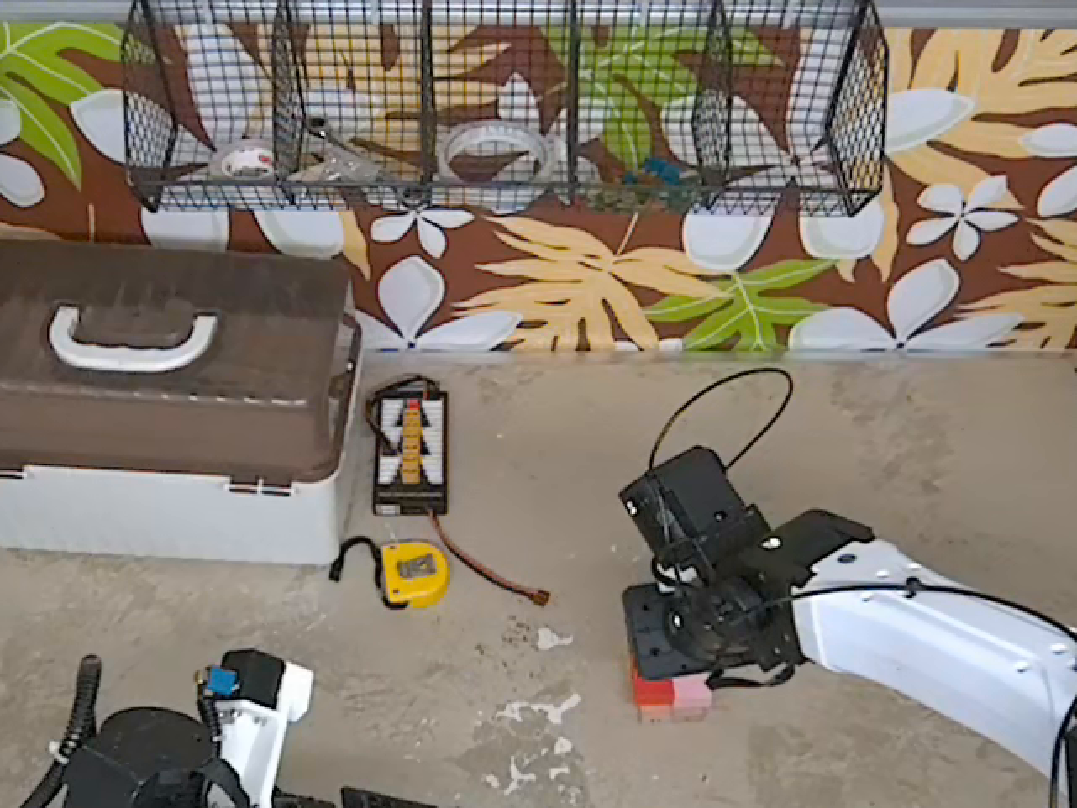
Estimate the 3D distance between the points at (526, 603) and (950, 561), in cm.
38.2
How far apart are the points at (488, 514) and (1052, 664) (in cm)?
61.7
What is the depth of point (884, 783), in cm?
95.2
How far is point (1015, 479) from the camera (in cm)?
113.5
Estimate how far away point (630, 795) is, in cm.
94.2
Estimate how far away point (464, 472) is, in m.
1.142
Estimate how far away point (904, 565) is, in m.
0.642
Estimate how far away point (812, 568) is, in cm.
65.8
